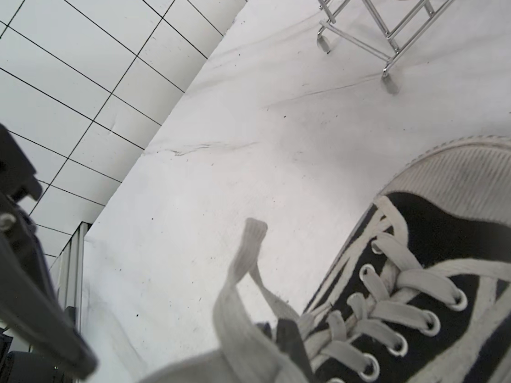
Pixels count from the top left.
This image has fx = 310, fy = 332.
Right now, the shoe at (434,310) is 8 centimeters from the gripper tips.
